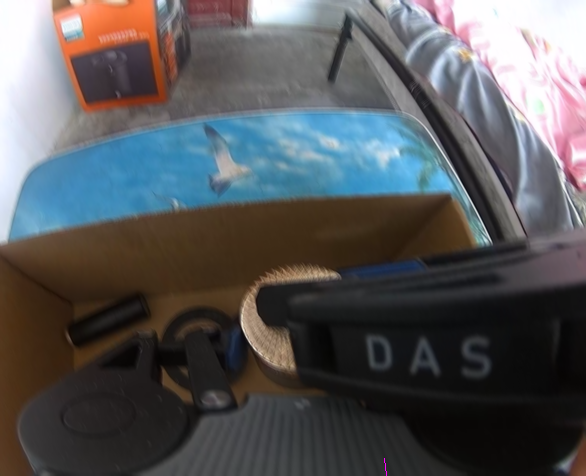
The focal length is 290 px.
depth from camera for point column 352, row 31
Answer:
94.8 cm.
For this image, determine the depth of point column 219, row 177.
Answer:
It's roughly 29.2 cm from the lens.
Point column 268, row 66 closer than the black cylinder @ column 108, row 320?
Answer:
no
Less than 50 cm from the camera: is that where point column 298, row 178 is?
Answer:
yes
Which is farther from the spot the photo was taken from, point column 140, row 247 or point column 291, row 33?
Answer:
Point column 291, row 33, it's more distant.
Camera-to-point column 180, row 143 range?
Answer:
30.8 cm, roughly.
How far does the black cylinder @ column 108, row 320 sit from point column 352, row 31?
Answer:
Roughly 125.2 cm in a straight line.
